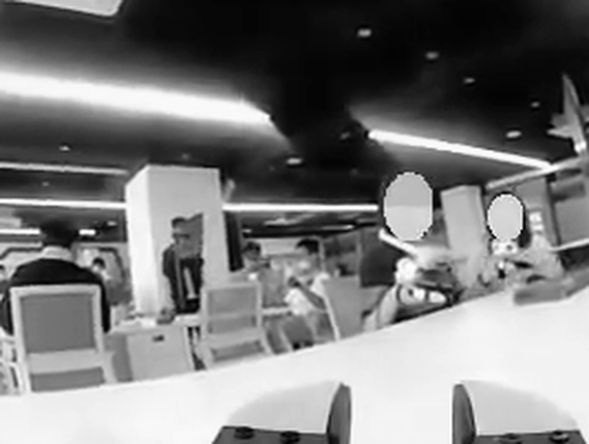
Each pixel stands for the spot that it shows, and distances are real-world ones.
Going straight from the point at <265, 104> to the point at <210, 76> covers 0.75m.
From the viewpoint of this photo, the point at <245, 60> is 3.52m away.
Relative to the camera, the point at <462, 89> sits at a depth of 4.17m.
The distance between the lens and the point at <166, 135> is 4.87m.
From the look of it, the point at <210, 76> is 3.70m from the camera.
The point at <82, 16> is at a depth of 2.73m.
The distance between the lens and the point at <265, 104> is 4.30m.
